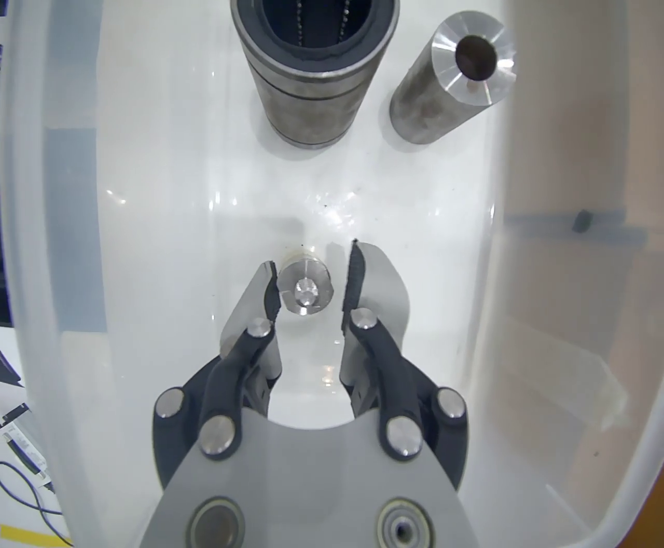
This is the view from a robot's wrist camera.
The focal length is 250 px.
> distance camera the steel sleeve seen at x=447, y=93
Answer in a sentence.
Relative to the camera, the steel sleeve seen at x=447, y=93 sits at a depth of 9.1 cm.
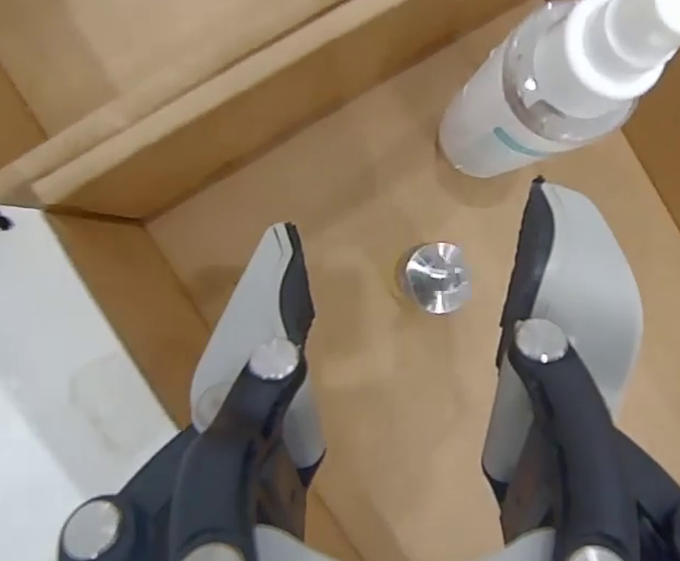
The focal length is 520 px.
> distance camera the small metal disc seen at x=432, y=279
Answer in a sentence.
Relative to the camera, the small metal disc seen at x=432, y=279 sits at a depth of 18.1 cm.
